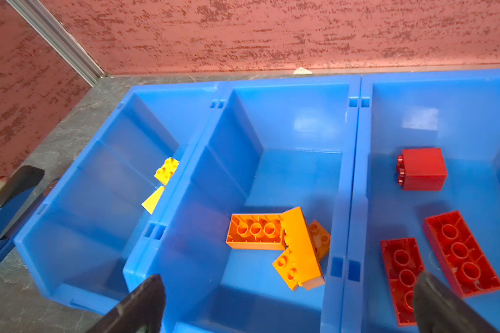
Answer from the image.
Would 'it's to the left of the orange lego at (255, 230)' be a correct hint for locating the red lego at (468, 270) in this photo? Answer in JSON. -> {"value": "no"}
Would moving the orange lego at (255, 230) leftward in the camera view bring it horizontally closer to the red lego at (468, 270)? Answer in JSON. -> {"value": "no"}
